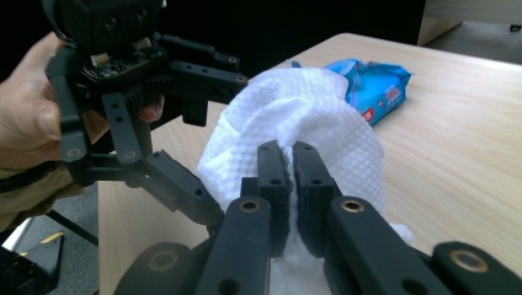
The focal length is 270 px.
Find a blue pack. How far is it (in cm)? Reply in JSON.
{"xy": [369, 84], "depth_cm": 35.1}
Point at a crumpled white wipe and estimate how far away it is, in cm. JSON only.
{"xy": [289, 105], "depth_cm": 11.3}
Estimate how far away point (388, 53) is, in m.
0.490
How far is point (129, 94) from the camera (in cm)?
14.6
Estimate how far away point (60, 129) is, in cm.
11.7
